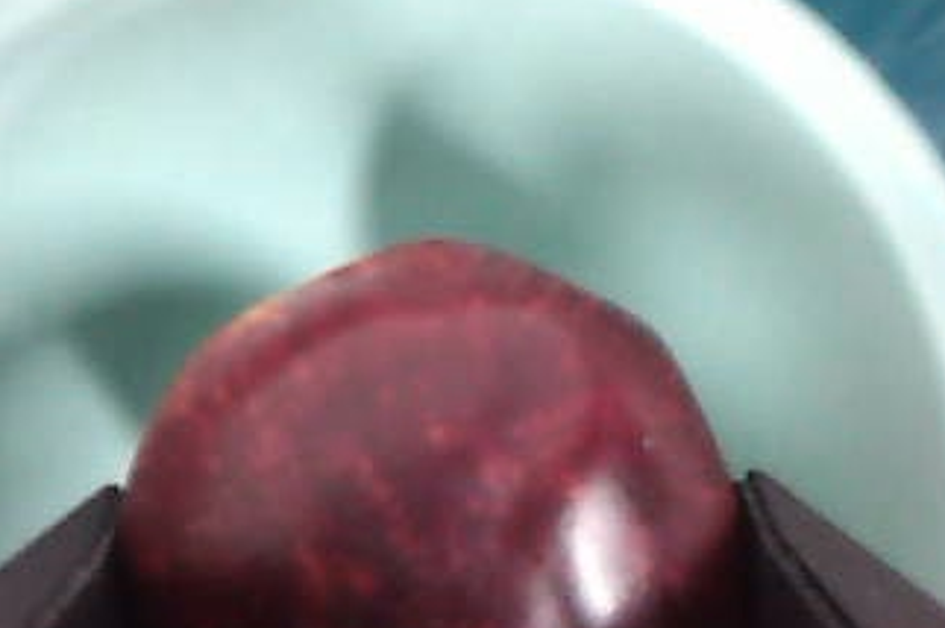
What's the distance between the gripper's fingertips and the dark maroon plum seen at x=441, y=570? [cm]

2.0 centimetres in a straight line.

